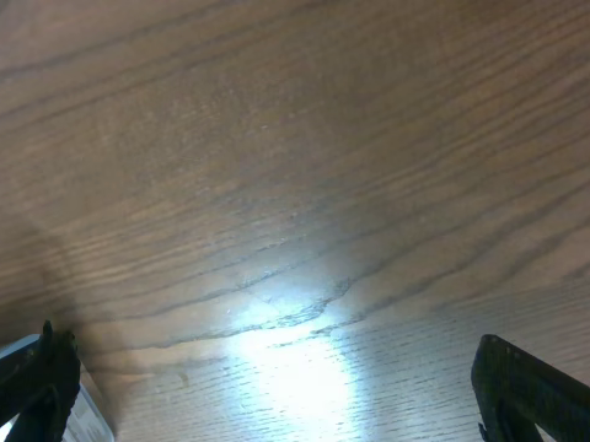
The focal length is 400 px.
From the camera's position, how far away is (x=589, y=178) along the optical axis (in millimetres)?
226

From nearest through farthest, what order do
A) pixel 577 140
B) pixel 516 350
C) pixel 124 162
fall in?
1. pixel 516 350
2. pixel 577 140
3. pixel 124 162

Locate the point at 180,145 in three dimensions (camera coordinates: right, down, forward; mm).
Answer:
(-72, -47, 245)

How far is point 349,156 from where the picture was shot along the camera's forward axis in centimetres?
23.6

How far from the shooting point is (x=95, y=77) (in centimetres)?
23.9

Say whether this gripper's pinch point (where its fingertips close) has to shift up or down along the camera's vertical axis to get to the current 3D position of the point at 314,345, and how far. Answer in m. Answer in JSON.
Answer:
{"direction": "down", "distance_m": 0.049}

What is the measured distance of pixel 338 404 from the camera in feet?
0.914

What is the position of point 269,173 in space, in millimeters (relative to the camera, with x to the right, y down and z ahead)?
(-16, -29, 243)

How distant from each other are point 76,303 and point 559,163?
1.060ft

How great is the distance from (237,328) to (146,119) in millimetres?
149

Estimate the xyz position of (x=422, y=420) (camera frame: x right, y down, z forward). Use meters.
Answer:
(0.086, 0.136, 0.275)

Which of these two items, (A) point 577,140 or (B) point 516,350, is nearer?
(B) point 516,350

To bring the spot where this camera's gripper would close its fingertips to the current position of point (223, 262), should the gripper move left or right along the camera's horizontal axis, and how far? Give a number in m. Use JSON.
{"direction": "left", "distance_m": 0.043}

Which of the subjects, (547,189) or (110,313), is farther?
(110,313)

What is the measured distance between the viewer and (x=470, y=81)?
0.220 m

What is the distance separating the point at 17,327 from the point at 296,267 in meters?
0.222

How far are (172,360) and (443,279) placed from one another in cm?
19.4

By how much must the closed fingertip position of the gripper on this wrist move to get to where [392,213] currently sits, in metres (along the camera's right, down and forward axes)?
(0.063, -0.039, 0.147)

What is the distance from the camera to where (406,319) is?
0.258 metres

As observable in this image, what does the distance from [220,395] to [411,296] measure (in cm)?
15.4

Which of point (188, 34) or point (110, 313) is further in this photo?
point (110, 313)

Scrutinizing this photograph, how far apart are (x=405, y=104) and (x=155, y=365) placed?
0.802ft

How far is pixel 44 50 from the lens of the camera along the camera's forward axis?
0.781ft

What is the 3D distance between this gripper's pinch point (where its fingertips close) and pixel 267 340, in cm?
18.4

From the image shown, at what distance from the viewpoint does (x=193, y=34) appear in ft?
0.747

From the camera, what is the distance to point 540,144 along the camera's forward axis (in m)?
0.224

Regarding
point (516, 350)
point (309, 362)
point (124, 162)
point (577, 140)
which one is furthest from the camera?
point (309, 362)
